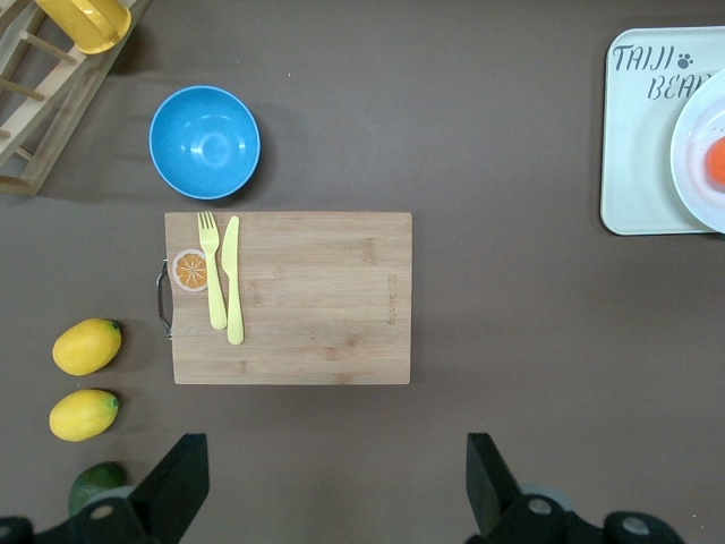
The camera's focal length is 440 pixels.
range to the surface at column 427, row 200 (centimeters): 59.1
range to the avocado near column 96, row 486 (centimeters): 57.9
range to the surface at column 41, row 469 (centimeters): 63.0
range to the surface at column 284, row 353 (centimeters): 60.5
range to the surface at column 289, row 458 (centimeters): 63.4
